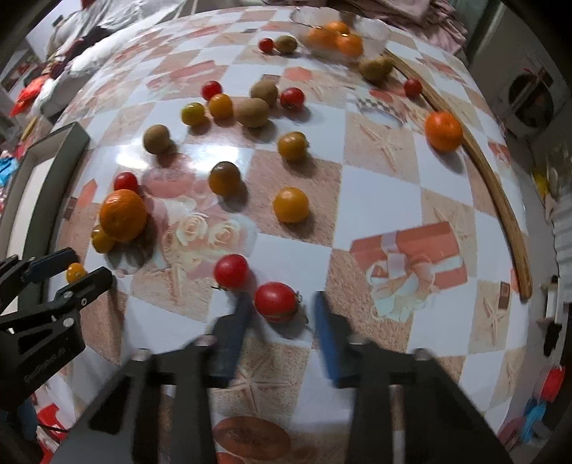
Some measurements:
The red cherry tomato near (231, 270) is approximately 1.9 centimeters in width.
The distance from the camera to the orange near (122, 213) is 11.1 centimeters.
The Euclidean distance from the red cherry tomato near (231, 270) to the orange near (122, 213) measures 8.1 centimeters.
